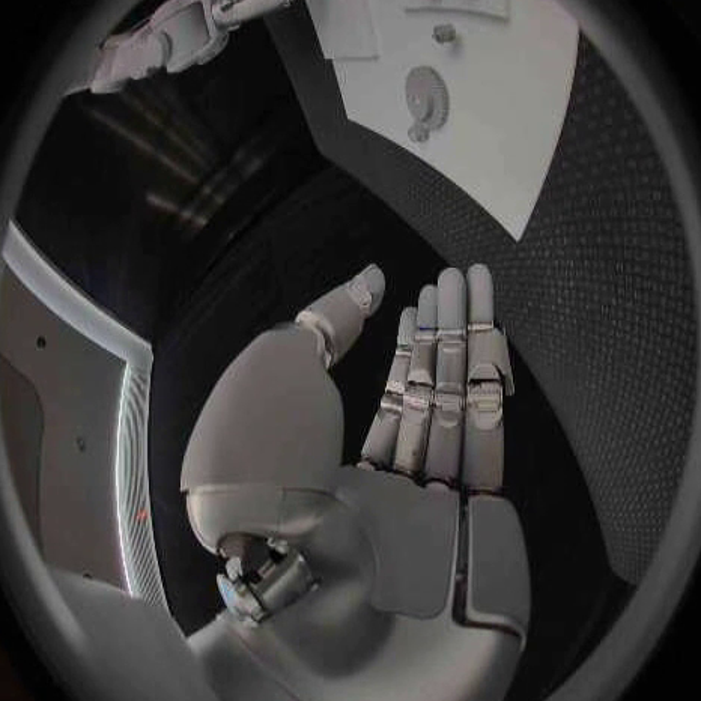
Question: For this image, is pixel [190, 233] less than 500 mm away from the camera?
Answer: No

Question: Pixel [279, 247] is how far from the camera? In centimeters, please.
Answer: 129.2 cm

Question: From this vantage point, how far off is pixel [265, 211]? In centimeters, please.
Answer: 149.4 cm

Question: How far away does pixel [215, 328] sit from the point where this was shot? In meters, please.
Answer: 1.209 m

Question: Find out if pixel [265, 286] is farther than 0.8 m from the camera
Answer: Yes

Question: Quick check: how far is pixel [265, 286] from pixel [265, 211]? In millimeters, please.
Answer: 700 mm

